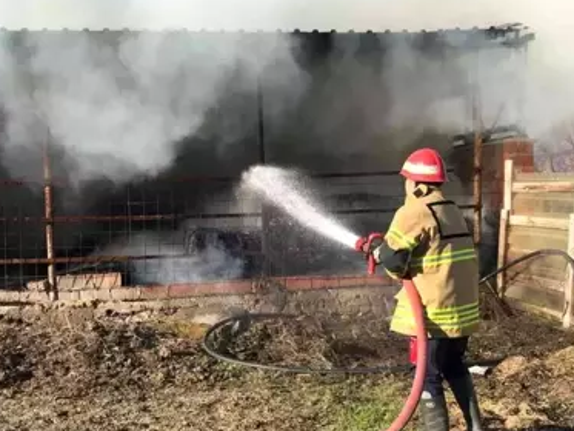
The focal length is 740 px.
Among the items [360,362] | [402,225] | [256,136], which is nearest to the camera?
[402,225]

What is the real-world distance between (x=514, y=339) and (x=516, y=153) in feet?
8.91

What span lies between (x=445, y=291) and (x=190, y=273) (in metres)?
4.89

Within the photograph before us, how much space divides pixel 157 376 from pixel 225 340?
104cm

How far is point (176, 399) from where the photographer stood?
5583 mm

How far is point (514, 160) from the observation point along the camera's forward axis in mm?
8846

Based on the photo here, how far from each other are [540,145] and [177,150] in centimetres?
546

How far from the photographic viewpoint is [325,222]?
7.75 meters

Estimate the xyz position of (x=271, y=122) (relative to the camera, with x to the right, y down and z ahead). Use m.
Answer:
(-0.23, -1.40, 11.08)

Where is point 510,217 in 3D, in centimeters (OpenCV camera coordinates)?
(261, 3, 866)

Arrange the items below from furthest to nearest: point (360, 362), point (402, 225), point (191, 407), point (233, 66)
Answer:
point (233, 66) → point (360, 362) → point (191, 407) → point (402, 225)

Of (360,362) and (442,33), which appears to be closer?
(360,362)

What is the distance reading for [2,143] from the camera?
10.7 meters

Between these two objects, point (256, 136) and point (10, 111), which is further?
point (256, 136)

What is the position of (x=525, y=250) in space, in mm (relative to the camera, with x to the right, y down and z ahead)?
(2728, 398, 8475)

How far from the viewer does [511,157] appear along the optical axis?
353 inches

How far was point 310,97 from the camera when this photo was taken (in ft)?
35.0

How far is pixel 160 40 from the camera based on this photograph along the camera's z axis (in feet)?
26.7

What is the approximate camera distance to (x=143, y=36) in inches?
318

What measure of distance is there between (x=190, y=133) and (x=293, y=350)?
3.84 meters

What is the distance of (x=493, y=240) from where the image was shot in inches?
375

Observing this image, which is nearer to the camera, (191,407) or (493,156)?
(191,407)

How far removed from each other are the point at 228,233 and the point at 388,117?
10.3ft
